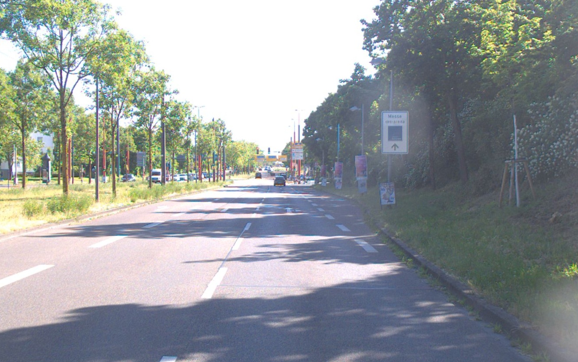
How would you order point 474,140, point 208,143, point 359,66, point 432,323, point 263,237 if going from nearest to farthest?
1. point 432,323
2. point 263,237
3. point 474,140
4. point 359,66
5. point 208,143

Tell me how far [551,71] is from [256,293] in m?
16.0

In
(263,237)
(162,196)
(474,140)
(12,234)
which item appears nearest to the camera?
(12,234)

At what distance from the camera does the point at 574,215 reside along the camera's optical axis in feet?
46.4

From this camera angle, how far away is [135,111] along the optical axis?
43.5m

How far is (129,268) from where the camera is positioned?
38.0 feet

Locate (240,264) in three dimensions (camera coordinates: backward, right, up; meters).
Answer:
(-12.41, -0.85, -1.38)

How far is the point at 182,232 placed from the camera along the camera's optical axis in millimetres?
19066

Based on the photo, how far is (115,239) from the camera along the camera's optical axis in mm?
16572

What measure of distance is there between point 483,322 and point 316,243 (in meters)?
8.80

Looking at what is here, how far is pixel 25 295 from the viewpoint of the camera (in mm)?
8844

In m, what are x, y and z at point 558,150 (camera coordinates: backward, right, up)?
(-18.60, 7.03, 0.77)

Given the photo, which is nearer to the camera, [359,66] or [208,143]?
[359,66]

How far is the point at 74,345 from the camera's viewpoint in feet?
20.7

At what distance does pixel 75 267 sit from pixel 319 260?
4.31 metres

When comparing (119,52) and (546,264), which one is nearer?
(546,264)

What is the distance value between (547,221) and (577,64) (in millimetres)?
4636

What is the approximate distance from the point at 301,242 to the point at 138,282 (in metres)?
7.07

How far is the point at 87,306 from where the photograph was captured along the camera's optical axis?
8119 millimetres

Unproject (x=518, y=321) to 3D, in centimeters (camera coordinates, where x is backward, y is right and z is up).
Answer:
(-713, 229, -133)

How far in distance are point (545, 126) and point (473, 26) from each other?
708 cm

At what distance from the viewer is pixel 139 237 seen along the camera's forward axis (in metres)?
17.1
